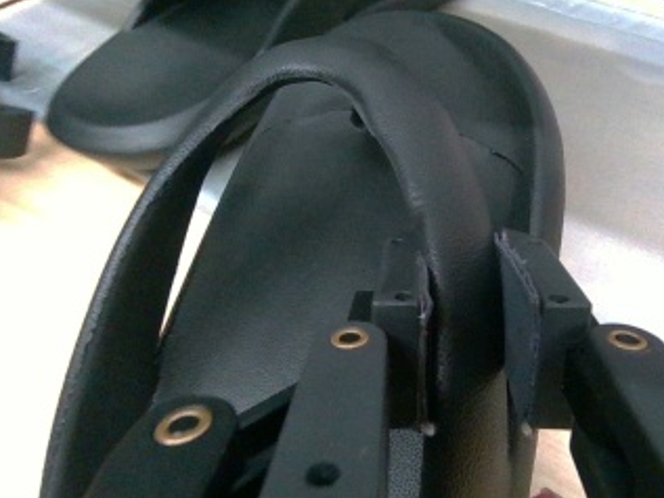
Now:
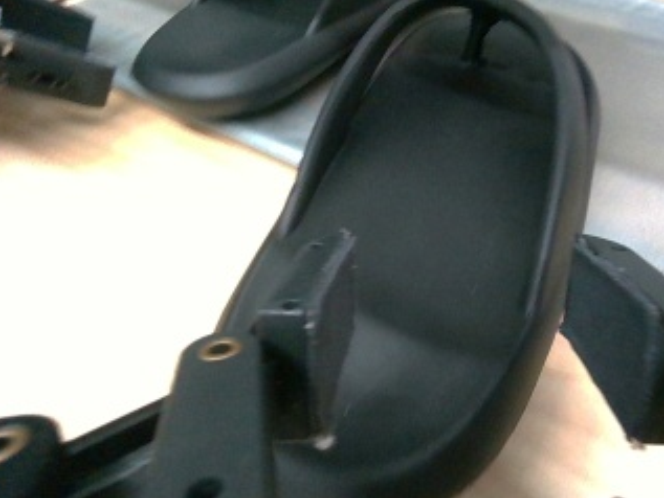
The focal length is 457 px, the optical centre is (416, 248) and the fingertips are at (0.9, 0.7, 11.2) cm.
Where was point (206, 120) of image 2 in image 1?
[134, 170]
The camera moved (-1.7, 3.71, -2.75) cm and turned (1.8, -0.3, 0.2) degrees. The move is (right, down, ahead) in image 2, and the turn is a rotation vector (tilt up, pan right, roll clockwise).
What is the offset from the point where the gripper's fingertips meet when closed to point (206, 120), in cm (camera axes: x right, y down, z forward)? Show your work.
Match in image 1: (134, 170)
Lens distortion: small
Corrected for the turn = (134, 170) rotated by (-1.8, 0.3, -0.2) degrees = (138, 186)
Disparity in x = 138 - 206 = -68 px
Pixels from centre = 138 - 416 = -278 px
Depth = (focal length * move right - pixels from centre * move ahead) / disparity = (457 * (-1.7) - (-278) * (-2.75)) / (-68) = (-776.9 - 764.5) / (-68) = -1541.4 / (-68) = 22.7 cm
Right of the camera = (x - centre x) * depth / focal length = (206 - 416) * 22.7 / 457 = -10.4 cm
Down from the camera = (y - centre y) * depth / focal length = (120 - 248) * 22.7 / 457 = -6.4 cm
From the fingertips = (right, down, depth) - fingertips = (-10.4, -6.4, 22.7) - (0.9, 0.7, 11.2) = (-11.3, -7.1, 11.5) cm
Between the fingers? no
